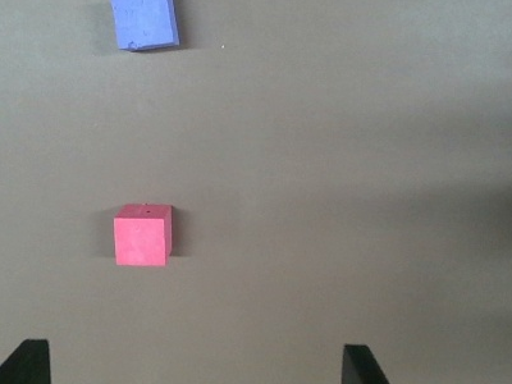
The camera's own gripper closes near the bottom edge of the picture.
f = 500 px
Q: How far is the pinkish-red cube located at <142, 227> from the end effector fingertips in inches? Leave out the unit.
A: 16.7
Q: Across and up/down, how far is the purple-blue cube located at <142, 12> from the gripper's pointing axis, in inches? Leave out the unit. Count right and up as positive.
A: (-3.2, 8.4)
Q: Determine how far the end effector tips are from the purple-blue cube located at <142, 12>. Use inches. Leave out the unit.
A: 17.6
